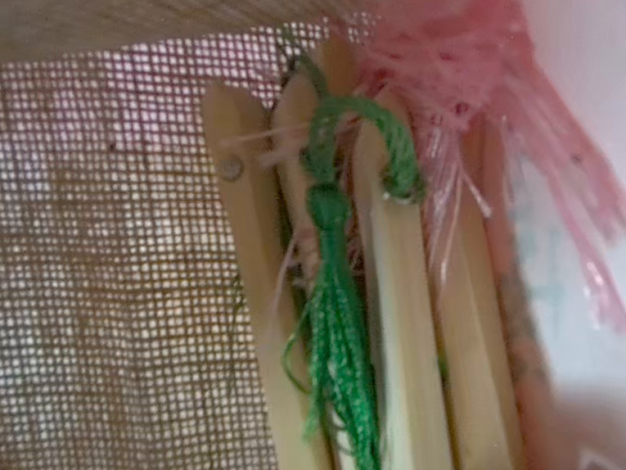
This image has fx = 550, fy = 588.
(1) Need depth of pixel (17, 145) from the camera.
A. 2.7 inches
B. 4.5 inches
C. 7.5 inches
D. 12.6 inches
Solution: C
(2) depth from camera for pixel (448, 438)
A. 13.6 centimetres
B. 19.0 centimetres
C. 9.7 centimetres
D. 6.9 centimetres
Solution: C
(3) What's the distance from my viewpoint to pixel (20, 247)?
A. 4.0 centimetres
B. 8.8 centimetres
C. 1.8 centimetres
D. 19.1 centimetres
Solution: D
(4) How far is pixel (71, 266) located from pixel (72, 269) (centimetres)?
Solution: 0.1 centimetres
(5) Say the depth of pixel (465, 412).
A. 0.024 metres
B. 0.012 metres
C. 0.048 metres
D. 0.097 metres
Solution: D
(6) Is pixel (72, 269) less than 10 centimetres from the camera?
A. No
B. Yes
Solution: A
